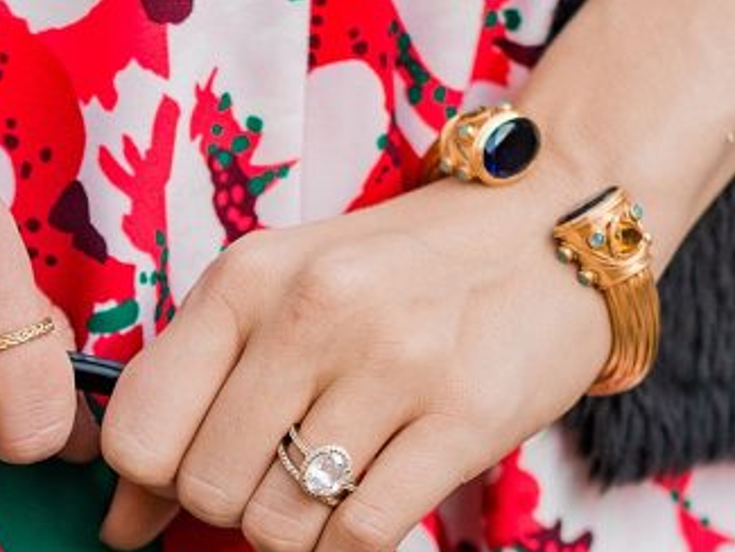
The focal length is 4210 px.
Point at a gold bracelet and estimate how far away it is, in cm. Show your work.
Location: (618, 281)
Edge pixels: (598, 193), (636, 383)
Apparent size = √((636 - 598)² + (383 - 193)²) = 194 px
True size ≈ 4.4 cm
Distance = focal length · true size / apparent size = 4210 · 4.4 / 194 = 95.5 cm
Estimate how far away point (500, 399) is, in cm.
93.2
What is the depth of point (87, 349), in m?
0.951
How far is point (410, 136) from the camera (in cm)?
96.8
